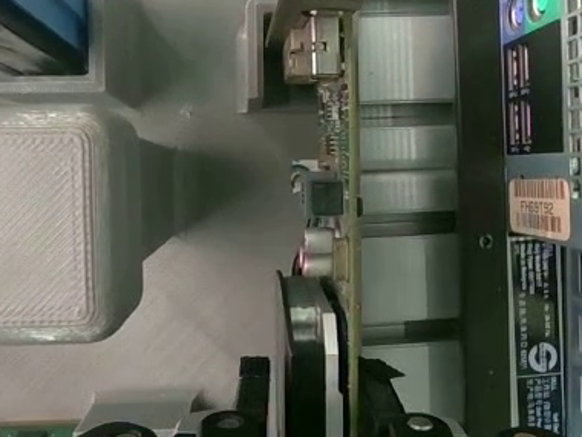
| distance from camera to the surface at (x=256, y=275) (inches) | 8 |
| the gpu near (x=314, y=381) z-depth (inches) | 5 |
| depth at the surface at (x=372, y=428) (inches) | 5 |
